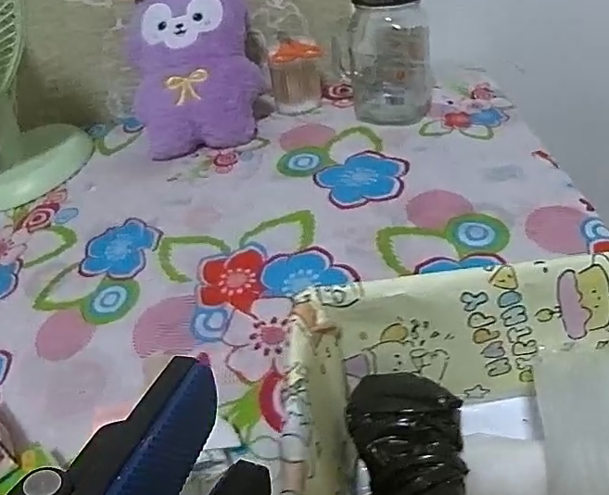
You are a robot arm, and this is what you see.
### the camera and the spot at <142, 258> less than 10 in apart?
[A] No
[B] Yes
A

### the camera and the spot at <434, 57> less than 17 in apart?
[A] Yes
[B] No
B

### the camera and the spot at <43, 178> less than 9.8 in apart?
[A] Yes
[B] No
B

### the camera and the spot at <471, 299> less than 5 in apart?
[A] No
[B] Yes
A

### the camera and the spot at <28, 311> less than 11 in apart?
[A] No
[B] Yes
A

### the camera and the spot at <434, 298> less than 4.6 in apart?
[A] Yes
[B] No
B

